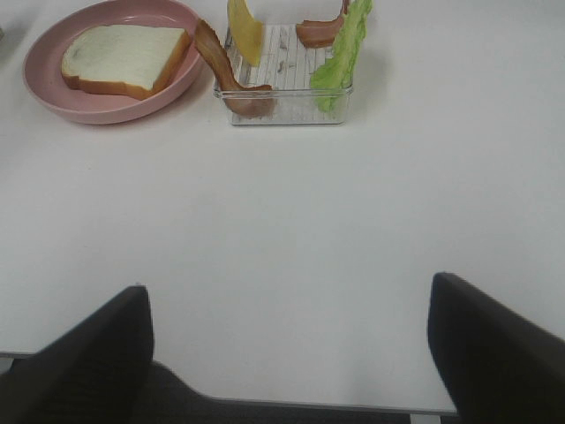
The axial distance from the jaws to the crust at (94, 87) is 39.0 cm.
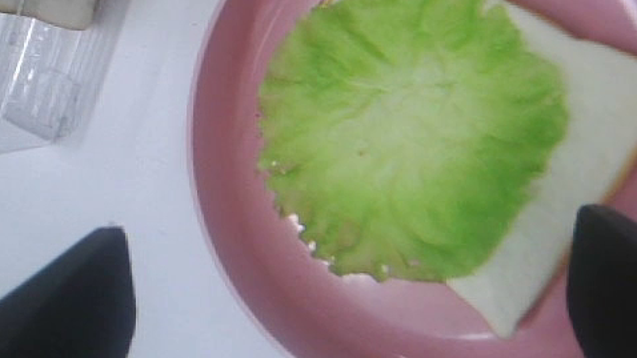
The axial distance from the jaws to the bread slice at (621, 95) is 10.3 cm.
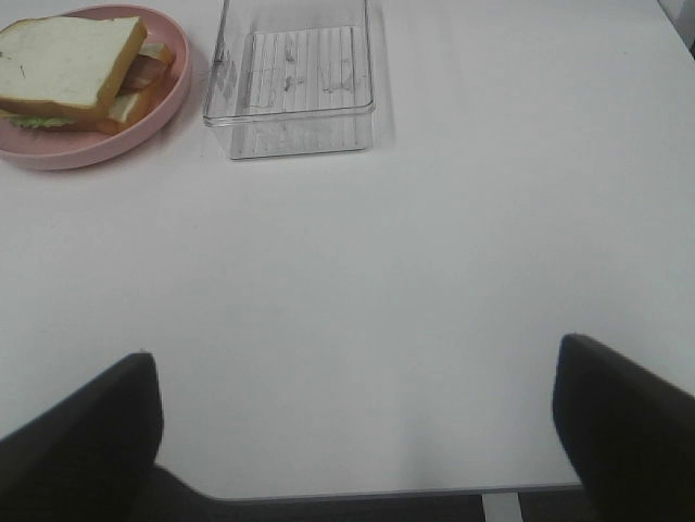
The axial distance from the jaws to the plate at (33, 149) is 36.3 cm.
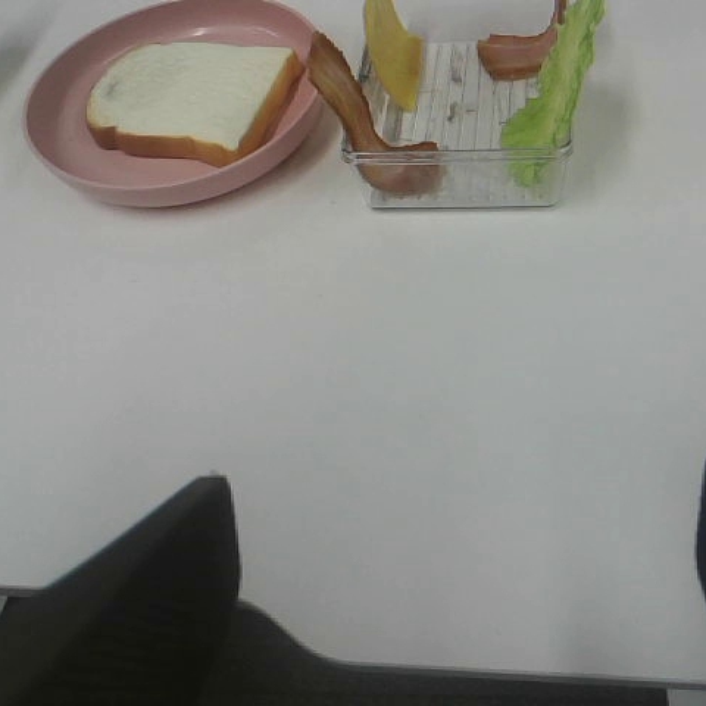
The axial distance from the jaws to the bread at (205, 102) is 40.9 cm.
